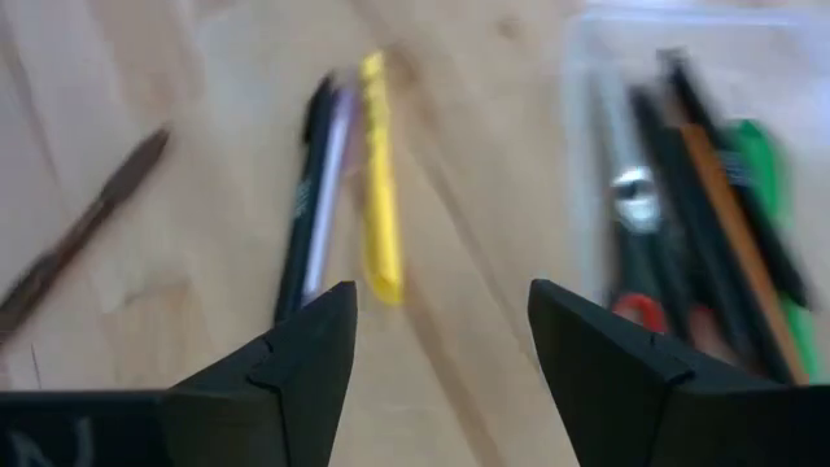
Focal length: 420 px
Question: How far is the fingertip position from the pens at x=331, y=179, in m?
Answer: From the end effector fingertips to the pens at x=331, y=179 it is 0.125 meters.

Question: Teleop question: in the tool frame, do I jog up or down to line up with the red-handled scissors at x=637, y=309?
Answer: For pointing at the red-handled scissors at x=637, y=309, the required vertical shift in the gripper frame is down.

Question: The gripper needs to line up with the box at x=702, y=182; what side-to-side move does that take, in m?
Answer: The arm's lateral step to align the jaws with the box at x=702, y=182 is 0.135 meters to the right.

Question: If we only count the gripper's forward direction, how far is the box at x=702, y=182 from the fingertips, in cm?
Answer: The fingertips would draw level with the box at x=702, y=182 after a forward move of 11.1 centimeters.

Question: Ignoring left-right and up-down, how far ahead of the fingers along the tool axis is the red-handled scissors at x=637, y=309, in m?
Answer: Along the tool axis, the red-handled scissors at x=637, y=309 sits beyond the tool tip by 0.076 meters.

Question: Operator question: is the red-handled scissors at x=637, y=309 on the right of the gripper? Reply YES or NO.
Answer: YES

